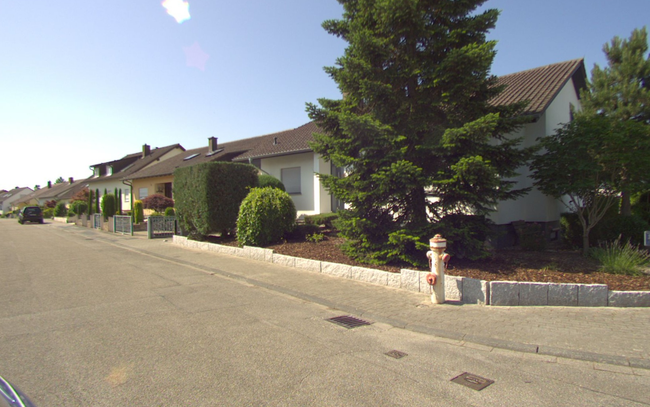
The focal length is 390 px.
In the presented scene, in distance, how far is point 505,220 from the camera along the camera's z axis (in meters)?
12.1

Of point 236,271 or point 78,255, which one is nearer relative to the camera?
point 236,271

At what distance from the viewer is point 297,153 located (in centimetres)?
1693

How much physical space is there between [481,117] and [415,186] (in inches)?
104

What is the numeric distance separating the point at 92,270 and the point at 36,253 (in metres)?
5.95

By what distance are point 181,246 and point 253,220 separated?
16.7 feet

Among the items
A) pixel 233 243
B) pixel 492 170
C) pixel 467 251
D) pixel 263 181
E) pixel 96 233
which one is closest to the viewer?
pixel 492 170

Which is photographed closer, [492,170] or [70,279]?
[492,170]

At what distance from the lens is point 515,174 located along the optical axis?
29.2ft

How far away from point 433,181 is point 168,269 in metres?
6.97

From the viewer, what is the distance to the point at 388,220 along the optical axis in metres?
9.02

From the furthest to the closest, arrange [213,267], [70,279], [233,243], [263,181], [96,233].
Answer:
[96,233]
[263,181]
[233,243]
[213,267]
[70,279]

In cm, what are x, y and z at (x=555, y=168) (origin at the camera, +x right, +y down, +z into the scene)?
(551, -80, 930)

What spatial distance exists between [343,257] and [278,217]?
343 cm

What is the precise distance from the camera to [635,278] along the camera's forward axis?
21.0 ft

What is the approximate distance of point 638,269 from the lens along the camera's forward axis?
22.4 feet

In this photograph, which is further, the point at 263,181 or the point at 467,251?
the point at 263,181

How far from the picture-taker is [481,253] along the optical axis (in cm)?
807

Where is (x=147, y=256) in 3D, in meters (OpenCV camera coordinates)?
(-6.00, 1.74, 13.45)

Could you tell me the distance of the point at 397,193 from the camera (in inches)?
317

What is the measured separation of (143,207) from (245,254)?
20.0m

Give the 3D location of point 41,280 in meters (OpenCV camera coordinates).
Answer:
(-6.14, 1.63, 8.69)

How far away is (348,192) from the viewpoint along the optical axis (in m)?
8.52
